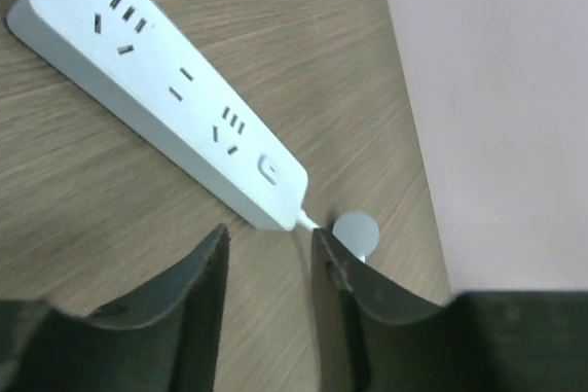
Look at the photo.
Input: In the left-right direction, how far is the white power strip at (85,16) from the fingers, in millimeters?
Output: left 71 millimeters
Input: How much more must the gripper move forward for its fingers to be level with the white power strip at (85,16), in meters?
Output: approx. 0.066 meters
